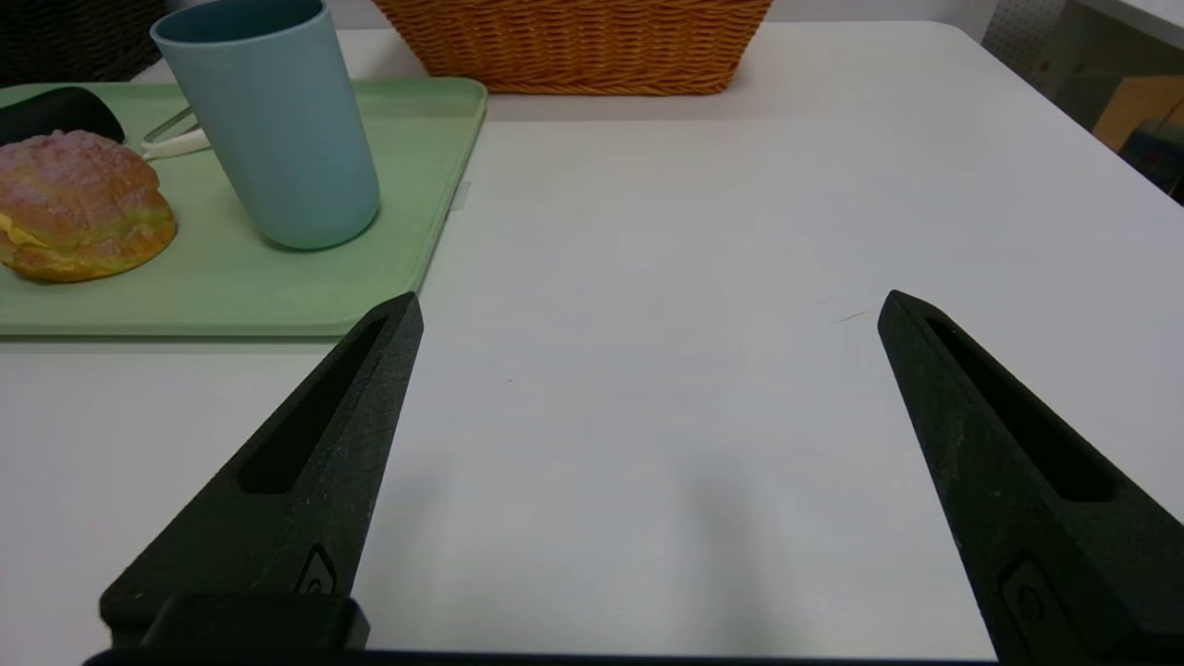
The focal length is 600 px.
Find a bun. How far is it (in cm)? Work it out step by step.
Position in the image: (88, 225)
Endpoints: (88, 132), (88, 278)
Span in the image = 278 − 132 = 146 px
Physical span ≈ 7.0 cm
Depth = focal length × physical span / span in the image = 600 × 7.0 / 146 = 28.8 cm
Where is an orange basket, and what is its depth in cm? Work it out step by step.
Position in the image: (552, 47)
Endpoints: (410, 47), (746, 47)
Span in the image = 746 − 410 = 336 px
Physical span ≈ 23.4 cm
Depth = focal length × physical span / span in the image = 600 × 23.4 / 336 = 41.8 cm
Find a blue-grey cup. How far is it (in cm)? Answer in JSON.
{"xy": [252, 52], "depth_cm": 23.3}
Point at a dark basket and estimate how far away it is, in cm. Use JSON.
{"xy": [71, 40], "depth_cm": 43.6}
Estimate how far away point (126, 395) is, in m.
0.245
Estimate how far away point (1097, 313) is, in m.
0.265
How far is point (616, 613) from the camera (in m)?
0.178
